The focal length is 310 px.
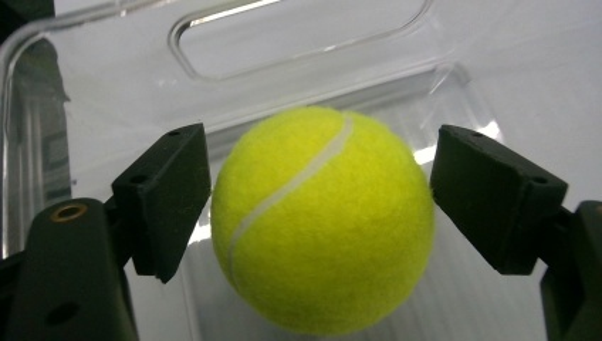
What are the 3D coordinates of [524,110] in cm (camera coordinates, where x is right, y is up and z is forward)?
(10.3, 2.8, 14.0)

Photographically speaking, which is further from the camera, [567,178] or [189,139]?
[567,178]

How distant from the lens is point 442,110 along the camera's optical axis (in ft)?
0.464

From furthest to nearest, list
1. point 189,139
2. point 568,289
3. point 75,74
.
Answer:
point 75,74 > point 189,139 > point 568,289

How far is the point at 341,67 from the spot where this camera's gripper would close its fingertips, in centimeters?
6.4

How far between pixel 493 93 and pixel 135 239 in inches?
6.15

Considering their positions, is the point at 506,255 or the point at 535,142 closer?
the point at 506,255

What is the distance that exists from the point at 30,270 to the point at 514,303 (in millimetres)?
148

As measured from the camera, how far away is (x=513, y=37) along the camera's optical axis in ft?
0.496

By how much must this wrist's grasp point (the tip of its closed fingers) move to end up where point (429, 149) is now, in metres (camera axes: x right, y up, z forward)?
(0.052, 0.005, 0.029)

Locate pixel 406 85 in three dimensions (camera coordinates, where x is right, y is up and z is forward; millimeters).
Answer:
(50, 40, 145)

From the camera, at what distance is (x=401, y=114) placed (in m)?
0.142

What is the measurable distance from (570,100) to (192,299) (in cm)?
19.0

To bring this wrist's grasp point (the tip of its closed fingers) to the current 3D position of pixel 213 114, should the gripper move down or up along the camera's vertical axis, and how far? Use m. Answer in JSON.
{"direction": "up", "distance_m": 0.023}

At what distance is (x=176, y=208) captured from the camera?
0.267 ft

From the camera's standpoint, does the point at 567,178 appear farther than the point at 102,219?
Yes

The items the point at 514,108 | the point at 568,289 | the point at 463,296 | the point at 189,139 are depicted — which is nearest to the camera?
the point at 568,289

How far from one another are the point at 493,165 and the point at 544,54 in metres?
0.111

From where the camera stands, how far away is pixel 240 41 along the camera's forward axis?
0.528 ft

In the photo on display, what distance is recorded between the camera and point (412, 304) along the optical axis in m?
0.119

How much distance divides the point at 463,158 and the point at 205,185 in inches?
3.12

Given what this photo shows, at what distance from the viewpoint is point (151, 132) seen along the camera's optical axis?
0.150 m

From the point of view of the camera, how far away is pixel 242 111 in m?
0.148

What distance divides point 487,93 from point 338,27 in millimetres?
79

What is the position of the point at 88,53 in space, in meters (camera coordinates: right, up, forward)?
(-0.115, 0.064, 0.166)

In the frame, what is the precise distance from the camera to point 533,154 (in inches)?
5.27

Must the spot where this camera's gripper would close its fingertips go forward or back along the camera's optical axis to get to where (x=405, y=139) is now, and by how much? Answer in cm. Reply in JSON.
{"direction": "forward", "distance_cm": 3.1}
